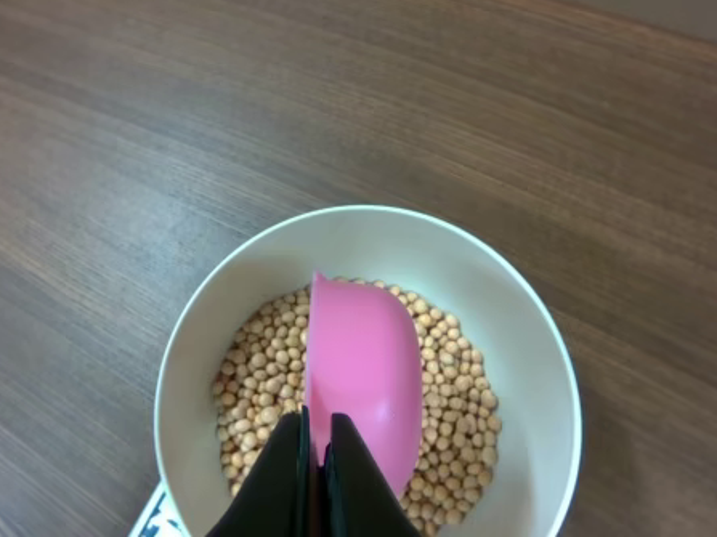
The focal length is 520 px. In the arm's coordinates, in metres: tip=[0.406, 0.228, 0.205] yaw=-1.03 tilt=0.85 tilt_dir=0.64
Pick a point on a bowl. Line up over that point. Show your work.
Bowl: at (395, 246)
Spot straight below the gripper: (362, 462)
Offset right in the image: about 0.021 m
Offset up in the image: about 0.096 m
Image right, in the arm's axes = (cos(yaw), sin(yaw)) = (cos(-1.03), sin(-1.03)) = (0.515, -0.857)
Image up, in the arm's axes = (-sin(yaw), cos(yaw)) = (0.857, 0.515)
Move = offset right * image right + offset up * image up = 0.021 * (0.515, -0.857) + 0.096 * (0.857, 0.515) = (0.093, 0.031) m
Target = tip + move = (0.406, 0.228) + (0.093, 0.031) = (0.499, 0.259) m
Distance to move = sqrt(0.093^2 + 0.031^2) = 0.098 m
Lined up before moving (within 0.02 m)? 0.098 >= 0.02, so no
